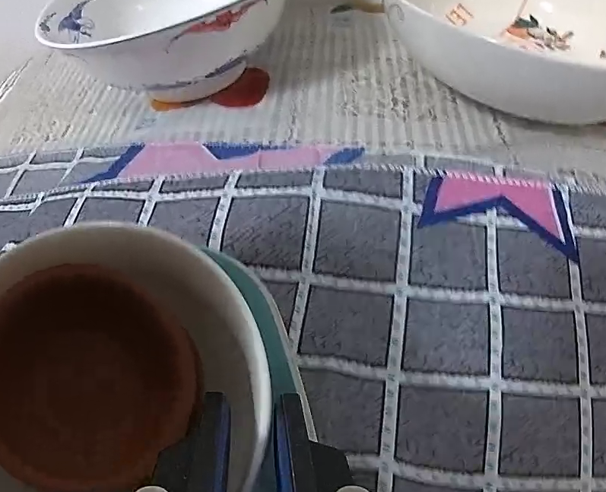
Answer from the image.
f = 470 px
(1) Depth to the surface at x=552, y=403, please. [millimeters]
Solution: It's roughly 163 millimeters from the lens.
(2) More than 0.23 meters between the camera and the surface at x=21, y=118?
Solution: Yes
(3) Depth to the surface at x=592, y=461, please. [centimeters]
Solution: Roughly 14.6 centimeters from the viewpoint.
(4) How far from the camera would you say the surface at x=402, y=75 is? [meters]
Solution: Around 0.294 meters.
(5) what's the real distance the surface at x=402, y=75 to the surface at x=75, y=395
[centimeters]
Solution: About 26.8 centimeters.
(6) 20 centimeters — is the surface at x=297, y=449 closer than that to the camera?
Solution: Yes
